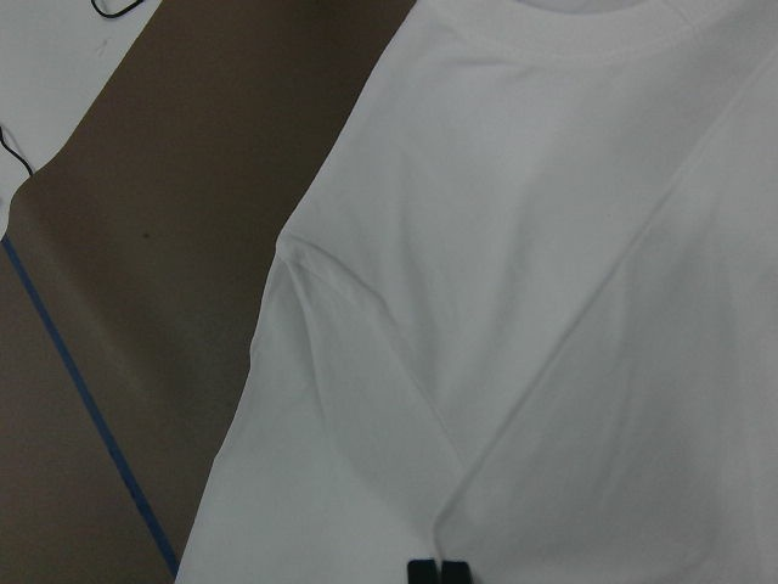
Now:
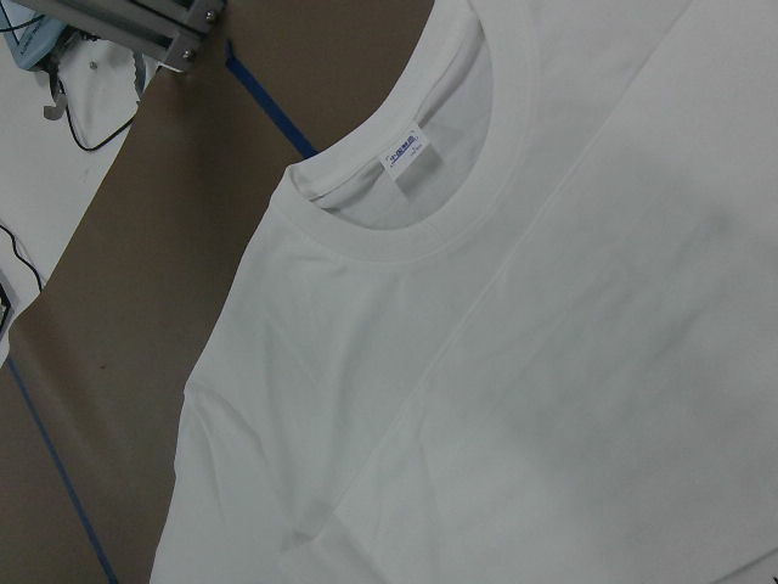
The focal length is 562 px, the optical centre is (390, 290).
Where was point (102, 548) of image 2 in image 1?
[131, 464]
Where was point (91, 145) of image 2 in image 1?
[113, 10]
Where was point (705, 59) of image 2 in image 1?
out of view
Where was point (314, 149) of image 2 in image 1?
out of view
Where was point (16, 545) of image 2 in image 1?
out of view
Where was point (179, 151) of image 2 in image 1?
out of view
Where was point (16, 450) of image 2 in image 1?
[8, 352]
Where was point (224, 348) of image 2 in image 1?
[335, 191]
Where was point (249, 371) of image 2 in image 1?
[374, 216]
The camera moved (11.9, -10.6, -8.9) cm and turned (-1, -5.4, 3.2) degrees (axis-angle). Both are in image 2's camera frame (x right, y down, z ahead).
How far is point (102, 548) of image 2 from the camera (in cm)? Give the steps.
In image 1: (131, 464)
Lens distortion: small
Without the rotation = (131, 464) rotated by (1, 5.4, -3.2) degrees = (203, 459)
Shift in x = 203 - 102 = 101 px
Pixels from centre = 203 - 390 = -187 px
Depth = (focal length * move right - pixels from centre * move ahead) / shift = (562 * 11.9 - (-187) * (-8.9)) / 101 = (6687.8 - 1664.3) / 101 = 5023.5 / 101 = 49.7 cm
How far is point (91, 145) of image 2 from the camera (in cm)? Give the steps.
In image 1: (113, 10)
Lens distortion: small
Without the rotation = (113, 10) rotated by (1, 5.4, -3.2) degrees = (159, 24)
Shift in y = 24 - 145 = -121 px
Pixels from centre = 24 - 290 = -266 px
Depth = (focal length * move down - pixels from centre * move ahead) / shift = (562 * (-10.6) - (-266) * (-8.9)) / (-121) = (-5957.2 - 2367.4) / (-121) = -8324.6 / (-121) = 68.8 cm
